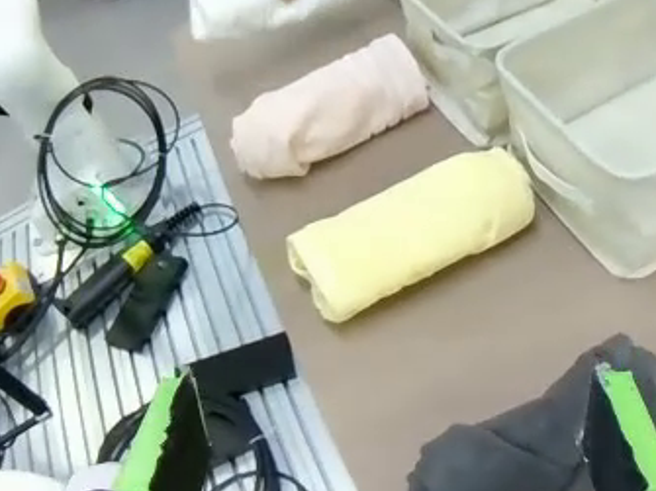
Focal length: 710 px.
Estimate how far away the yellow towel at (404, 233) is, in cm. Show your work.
Real size ≈ 22.0 cm
Opposite edges: (310, 281), (525, 174)
Size in pixels = √((525 − 310)² + (281 − 174)²) = 240 px
Distance from the camera = focal length × real size / size in pixels = 710 × 22.0 / 240 = 65.1 cm
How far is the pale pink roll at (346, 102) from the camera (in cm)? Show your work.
Real size ≈ 22.9 cm
Opposite edges: (237, 157), (417, 67)
Size in pixels = √((417 − 237)² + (157 − 67)²) = 201 px
Distance from the camera = focal length × real size / size in pixels = 710 × 22.9 / 201 = 80.9 cm
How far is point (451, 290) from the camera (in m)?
0.654
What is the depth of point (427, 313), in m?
0.643
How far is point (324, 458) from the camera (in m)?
0.713
